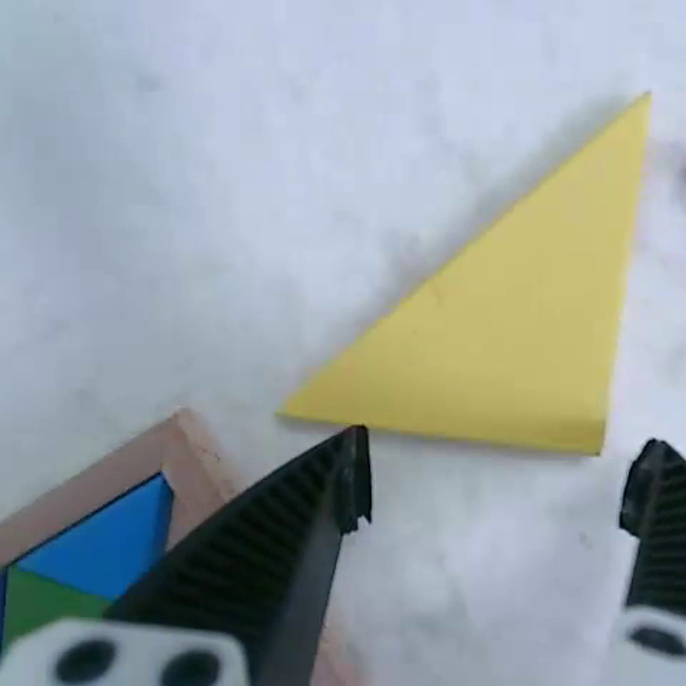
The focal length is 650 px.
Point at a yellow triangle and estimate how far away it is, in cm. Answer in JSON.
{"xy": [508, 350], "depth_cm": 13.7}
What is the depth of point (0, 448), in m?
0.18
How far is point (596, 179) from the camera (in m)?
0.13
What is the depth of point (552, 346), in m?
0.14
